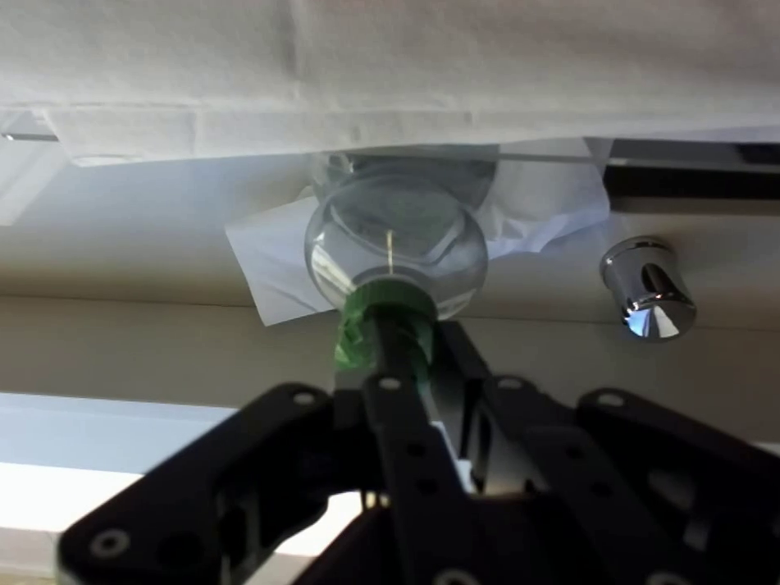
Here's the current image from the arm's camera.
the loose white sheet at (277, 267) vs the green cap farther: the loose white sheet
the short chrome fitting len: 70 mm
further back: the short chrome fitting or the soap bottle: the short chrome fitting
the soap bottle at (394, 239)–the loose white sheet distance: 219 mm
